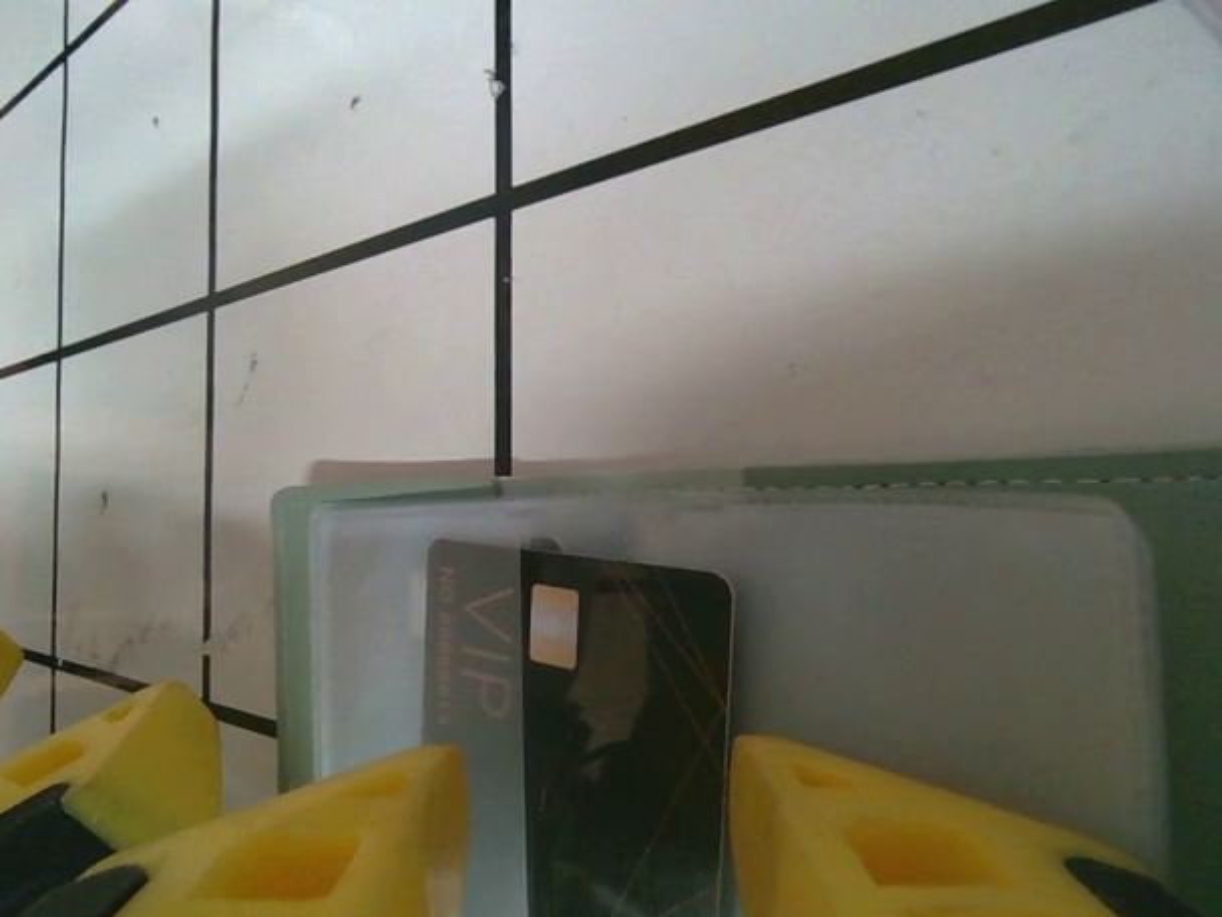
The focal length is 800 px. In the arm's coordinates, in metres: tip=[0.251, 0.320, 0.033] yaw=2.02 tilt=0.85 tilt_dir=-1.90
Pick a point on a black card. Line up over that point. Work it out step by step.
Black card: at (630, 684)
Spot straight below the gripper: (677, 755)
Error right in the picture ≈ -0.007 m
Error up in the picture ≈ 0.009 m
Picture right, in the arm's axes = (cos(yaw), sin(yaw)) = (cos(2.02), sin(2.02)) = (-0.434, 0.901)
Picture up, in the arm's axes = (-sin(yaw), cos(yaw)) = (-0.901, -0.434)
Move = error right · picture right + error up · picture up = -0.007 · (-0.434, 0.901) + 0.009 · (-0.901, -0.434) = (-0.005, -0.010) m
Goal = tip + move = (0.251, 0.320) + (-0.005, -0.010) = (0.246, 0.310) m
Distance to move = √((-0.005)² + (-0.010)²) = 0.011 m
Lined up before moving (within 0.02 m)? 0.011 < 0.02, so yes
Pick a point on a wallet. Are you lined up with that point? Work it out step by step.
Wallet: at (941, 604)
Spot straight below the gripper: (677, 755)
Error right in the picture ≈ 0.035 m
Error up in the picture ≈ 0.021 m
Picture right, in the arm's axes = (cos(yaw), sin(yaw)) = (cos(2.02), sin(2.02)) = (-0.434, 0.901)
Picture up, in the arm's axes = (-sin(yaw), cos(yaw)) = (-0.901, -0.434)
Move = error right · picture right + error up · picture up = 0.035 · (-0.434, 0.901) + 0.021 · (-0.901, -0.434) = (-0.034, 0.022) m
Goal = tip + move = (0.251, 0.320) + (-0.034, 0.022) = (0.217, 0.342) m
Distance to move = √((-0.034)² + 0.022²) = 0.040 m
Lined up (within 0.02 m)? 0.040 ≥ 0.02, so no
